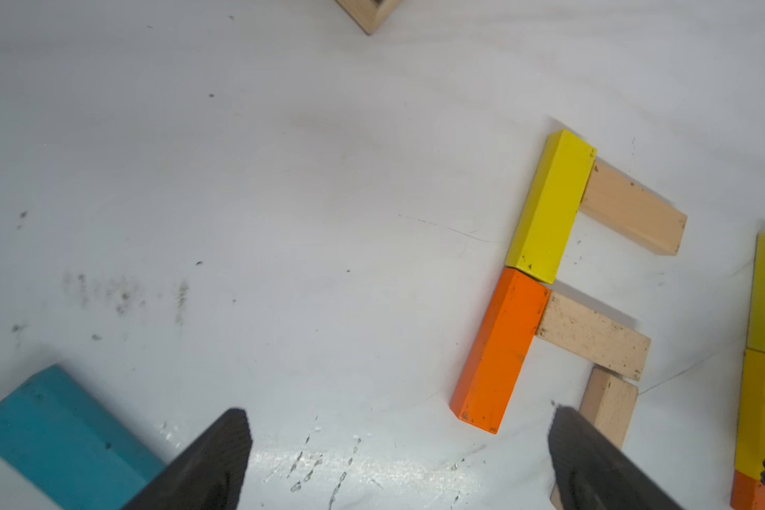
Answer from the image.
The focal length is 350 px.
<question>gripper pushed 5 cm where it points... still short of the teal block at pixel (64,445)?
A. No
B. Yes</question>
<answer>A</answer>
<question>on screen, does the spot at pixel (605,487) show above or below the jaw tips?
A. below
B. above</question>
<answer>A</answer>
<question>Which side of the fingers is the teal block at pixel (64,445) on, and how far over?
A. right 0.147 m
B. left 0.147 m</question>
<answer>B</answer>
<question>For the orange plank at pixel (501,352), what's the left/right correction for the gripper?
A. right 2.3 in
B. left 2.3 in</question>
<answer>A</answer>
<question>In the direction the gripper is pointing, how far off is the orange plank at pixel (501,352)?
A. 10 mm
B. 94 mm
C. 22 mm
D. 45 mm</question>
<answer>B</answer>
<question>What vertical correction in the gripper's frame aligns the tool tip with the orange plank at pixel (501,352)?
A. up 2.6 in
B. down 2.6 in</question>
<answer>B</answer>
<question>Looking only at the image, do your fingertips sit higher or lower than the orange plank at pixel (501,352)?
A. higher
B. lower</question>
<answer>B</answer>
